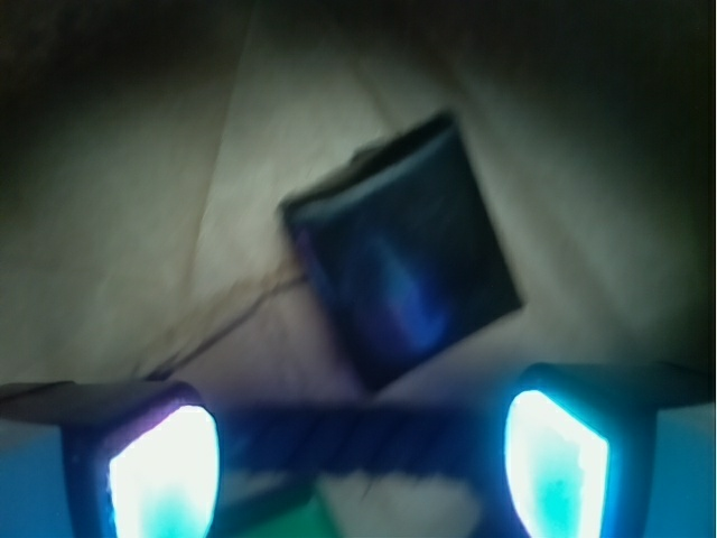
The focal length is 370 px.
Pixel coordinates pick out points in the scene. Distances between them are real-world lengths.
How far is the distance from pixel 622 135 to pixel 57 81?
0.494 ft

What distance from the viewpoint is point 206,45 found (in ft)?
0.324

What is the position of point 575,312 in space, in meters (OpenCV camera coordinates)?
(0.063, 0.010, 0.097)

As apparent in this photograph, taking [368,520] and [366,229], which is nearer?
[366,229]

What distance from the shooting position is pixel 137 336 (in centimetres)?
9.3

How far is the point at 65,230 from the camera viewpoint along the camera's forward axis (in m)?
0.094

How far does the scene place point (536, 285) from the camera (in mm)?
97

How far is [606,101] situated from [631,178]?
0.067 ft

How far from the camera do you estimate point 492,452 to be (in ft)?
0.294

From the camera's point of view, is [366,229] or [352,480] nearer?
[366,229]

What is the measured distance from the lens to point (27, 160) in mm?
95

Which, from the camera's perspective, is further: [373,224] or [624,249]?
[624,249]

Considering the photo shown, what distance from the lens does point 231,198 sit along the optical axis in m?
0.097

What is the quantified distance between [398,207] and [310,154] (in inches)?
1.47

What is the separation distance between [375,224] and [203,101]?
0.207 ft

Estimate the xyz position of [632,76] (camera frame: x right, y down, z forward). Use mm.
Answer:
(66, -45, 76)

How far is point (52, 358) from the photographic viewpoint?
0.300ft

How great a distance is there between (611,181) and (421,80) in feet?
0.183

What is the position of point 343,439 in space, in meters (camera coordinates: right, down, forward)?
(0.001, 0.040, 0.088)

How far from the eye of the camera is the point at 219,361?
94 mm

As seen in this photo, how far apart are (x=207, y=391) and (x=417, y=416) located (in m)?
0.053
